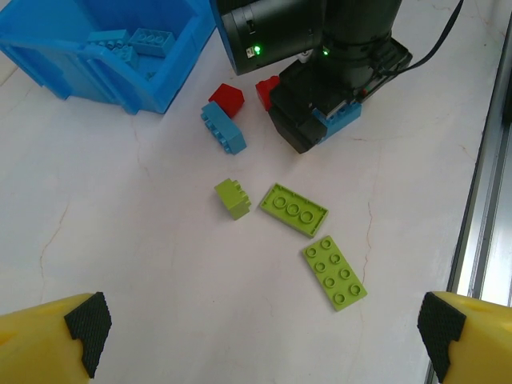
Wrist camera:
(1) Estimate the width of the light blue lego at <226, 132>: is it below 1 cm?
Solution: no
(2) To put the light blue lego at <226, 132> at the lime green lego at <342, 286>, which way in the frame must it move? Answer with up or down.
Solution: down
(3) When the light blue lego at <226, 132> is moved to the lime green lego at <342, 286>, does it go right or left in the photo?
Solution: right
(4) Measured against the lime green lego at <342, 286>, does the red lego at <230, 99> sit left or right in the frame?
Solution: left
